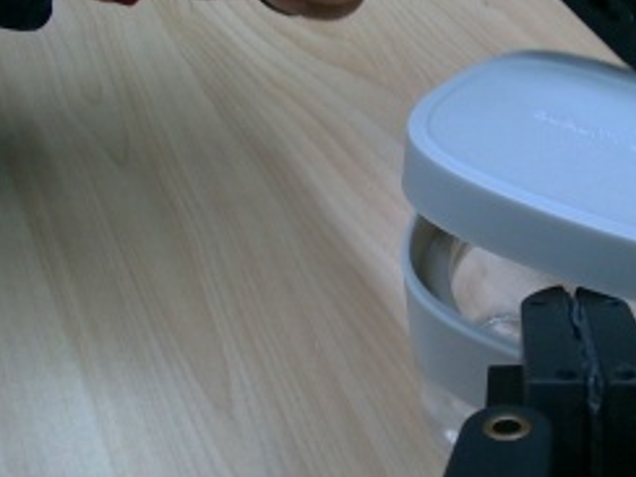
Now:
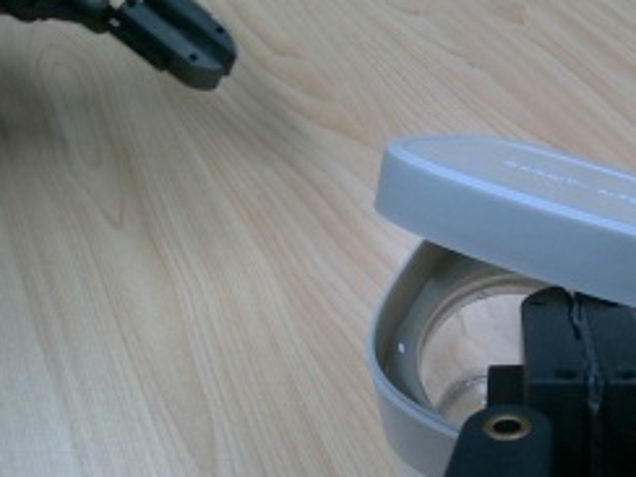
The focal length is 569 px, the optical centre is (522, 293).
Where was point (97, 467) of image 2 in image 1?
[111, 406]
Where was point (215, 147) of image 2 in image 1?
[220, 85]
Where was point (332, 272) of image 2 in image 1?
[346, 213]
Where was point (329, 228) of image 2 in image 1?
[342, 168]
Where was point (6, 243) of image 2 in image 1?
[7, 180]
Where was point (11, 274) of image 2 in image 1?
[14, 212]
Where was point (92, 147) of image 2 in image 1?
[92, 83]
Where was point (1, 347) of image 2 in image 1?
[7, 285]
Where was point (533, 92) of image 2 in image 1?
[550, 33]
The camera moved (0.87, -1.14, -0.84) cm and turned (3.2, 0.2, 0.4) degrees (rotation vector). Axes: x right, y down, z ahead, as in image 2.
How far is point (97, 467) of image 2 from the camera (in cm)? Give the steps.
Same point in image 1: (111, 406)
Lens distortion: small
Without the rotation = (111, 406) rotated by (-3.2, -0.2, -0.4) degrees = (104, 443)
Shift in y = 443 - 467 = -24 px
Pixels from centre = 443 - 293 = 150 px
Depth = (focal length * move down - pixels from centre * move ahead) / shift = (569 * (-1.14) - 150 * (-0.84)) / (-24) = (-648.66 - (-126)) / (-24) = -522.66 / (-24) = 21.8 cm
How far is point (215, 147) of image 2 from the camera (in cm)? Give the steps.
Same point in image 1: (220, 85)
Lens distortion: small
Without the rotation = (220, 85) rotated by (-3.2, -0.2, -0.4) degrees = (222, 122)
Shift in y = 122 - 147 = -25 px
Pixels from centre = 122 - 293 = -171 px
Depth = (focal length * move down - pixels from centre * move ahead) / shift = (569 * (-1.14) - (-171) * (-0.84)) / (-25) = (-648.66 - 143.64) / (-25) = -792.3 / (-25) = 31.7 cm
